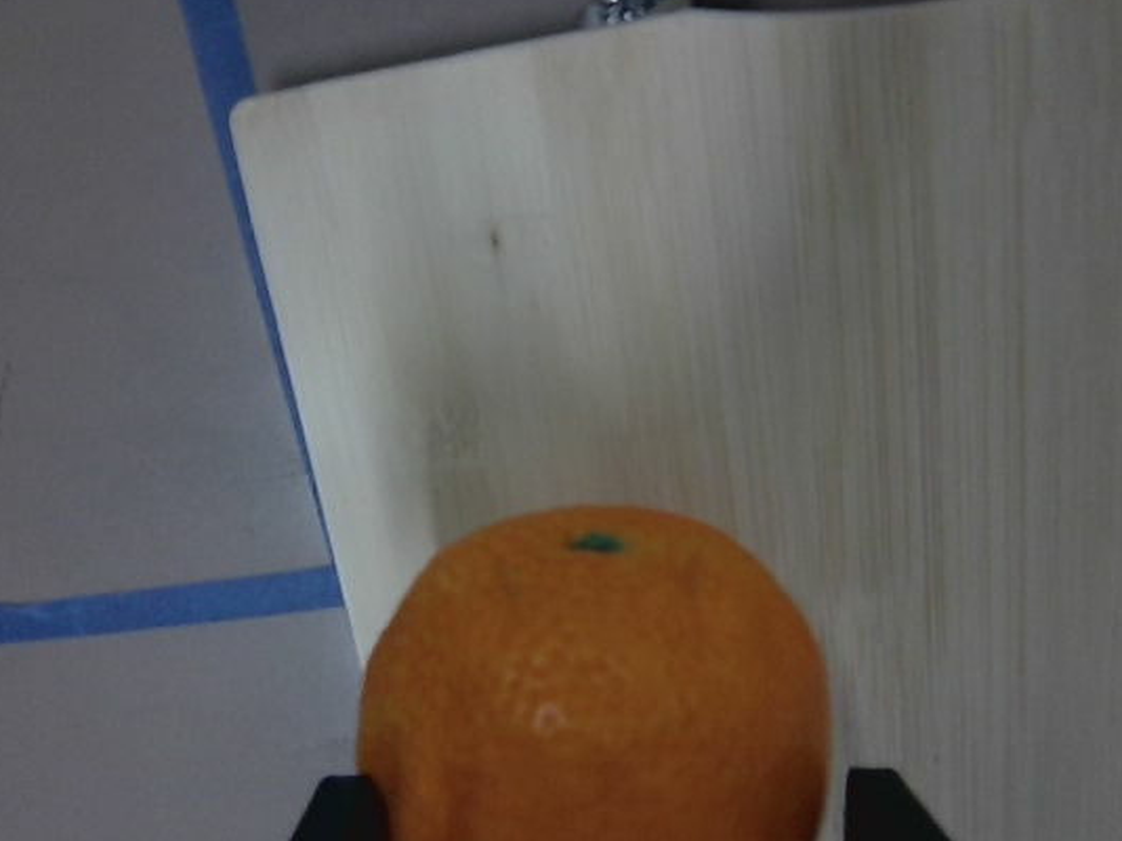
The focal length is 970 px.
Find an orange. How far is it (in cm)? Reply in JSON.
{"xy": [595, 699], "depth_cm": 12.7}
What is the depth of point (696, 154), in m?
0.16
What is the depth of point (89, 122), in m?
0.19
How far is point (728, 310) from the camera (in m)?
0.17
